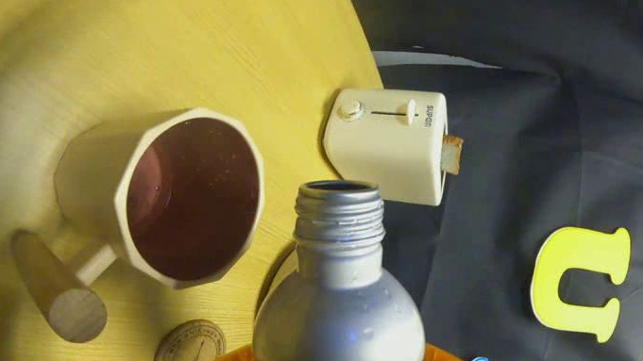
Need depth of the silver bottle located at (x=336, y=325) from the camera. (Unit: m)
0.082

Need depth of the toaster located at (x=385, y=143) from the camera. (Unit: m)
0.389

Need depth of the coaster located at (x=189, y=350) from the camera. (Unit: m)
0.229

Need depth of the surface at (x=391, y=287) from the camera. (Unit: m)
0.095

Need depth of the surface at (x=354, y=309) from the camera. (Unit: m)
0.085

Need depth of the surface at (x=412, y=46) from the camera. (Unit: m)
0.864

